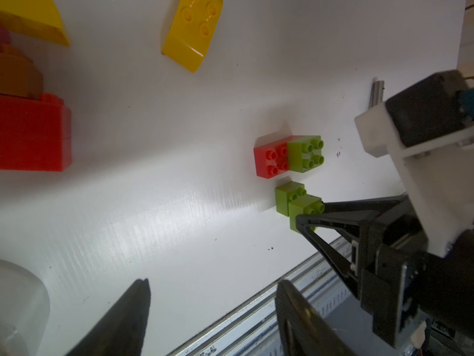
In the camera's view, shifting the gripper which way, right or left, would widen the sideways gap to the threaded grey metal bolt at 378,93? -> Left.
Sweeping across the picture rightward, which of the threaded grey metal bolt at 378,93 or the stepped red block at 16,144 gets touched first? -> The stepped red block.
Which direction, left or right, must x grow across the image so that the curved yellow brick at 191,34 gets a larger x than the stepped red block at 16,144? -> Right.
If your eyes travel up the frame, which of the stepped red block at 16,144 or the curved yellow brick at 191,34 is the final one they meet? -> The curved yellow brick.
